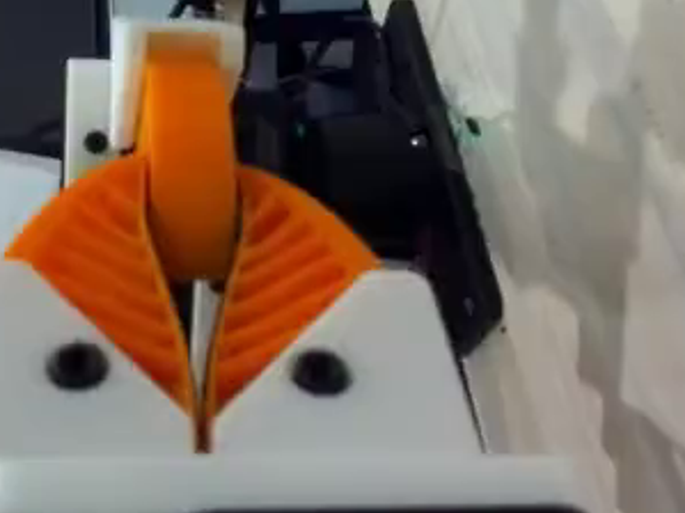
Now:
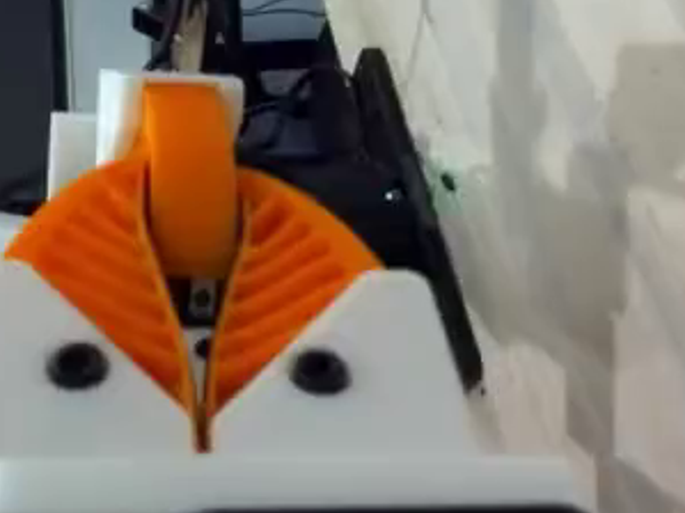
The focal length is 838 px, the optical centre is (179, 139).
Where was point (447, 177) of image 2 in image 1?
[472, 121]
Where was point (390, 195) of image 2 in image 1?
[415, 141]
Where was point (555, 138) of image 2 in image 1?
[574, 75]
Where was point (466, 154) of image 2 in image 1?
[491, 100]
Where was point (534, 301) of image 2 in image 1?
[553, 239]
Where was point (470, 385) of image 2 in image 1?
[491, 327]
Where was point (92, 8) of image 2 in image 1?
out of view
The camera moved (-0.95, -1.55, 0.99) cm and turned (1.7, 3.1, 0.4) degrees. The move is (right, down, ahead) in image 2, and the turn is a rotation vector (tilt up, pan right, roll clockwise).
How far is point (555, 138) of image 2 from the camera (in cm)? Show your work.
Same point in image 1: (574, 75)
Lens distortion: small
With the camera's turn undone = (574, 75) rotated by (-1.7, -3.1, -0.4) degrees = (519, 99)
Disparity in y = 99 − 138 = -39 px
Pixels from centre = 99 − 139 = -40 px
Depth = (focal length × move down − pixels from centre × move ahead) ÷ disparity = (838 × (-1.55) − (-40) × 0.99) ÷ (-39) = (-1298.9 − (-39.6)) ÷ (-39) = -1259.3 ÷ (-39) = 32.3 cm
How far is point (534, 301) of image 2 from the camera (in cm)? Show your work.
Same point in image 1: (553, 239)
Lens distortion: small
With the camera's turn undone = (553, 239) rotated by (-1.7, -3.1, -0.4) degrees = (502, 259)
Disparity in y = 259 − 301 = -42 px
Pixels from centre = 259 − 139 = 120 px
Depth = (focal length × move down − pixels from centre × move ahead) ÷ disparity = (838 × (-1.55) − 120 × 0.99) ÷ (-42) = (-1298.9 − 118.8) ÷ (-42) = -1417.7 ÷ (-42) = 33.8 cm
